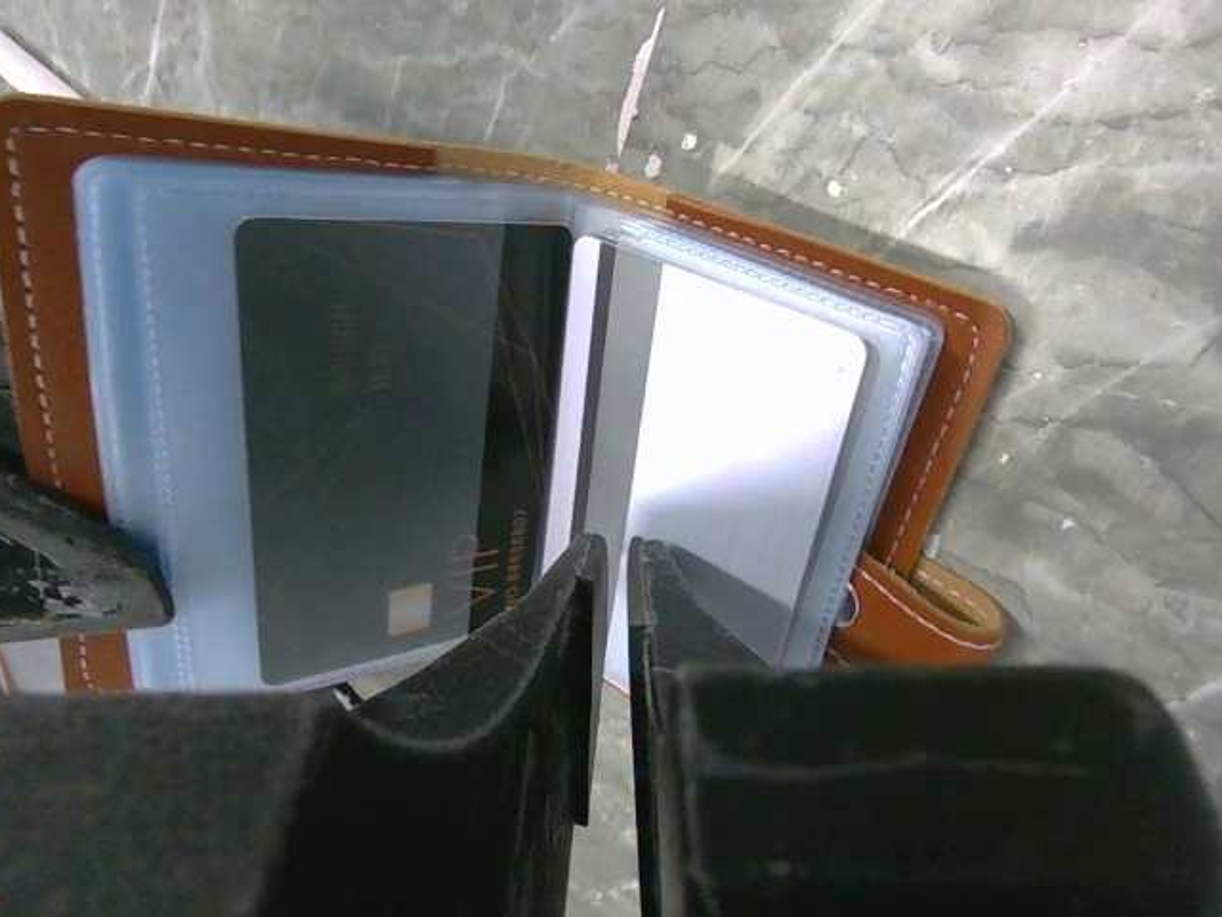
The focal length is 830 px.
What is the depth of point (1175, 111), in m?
0.10
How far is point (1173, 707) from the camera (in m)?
0.12
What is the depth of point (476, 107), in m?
0.17
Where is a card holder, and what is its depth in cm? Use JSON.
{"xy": [48, 134], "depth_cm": 10.2}
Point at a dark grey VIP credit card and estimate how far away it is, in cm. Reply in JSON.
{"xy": [396, 314], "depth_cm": 13.5}
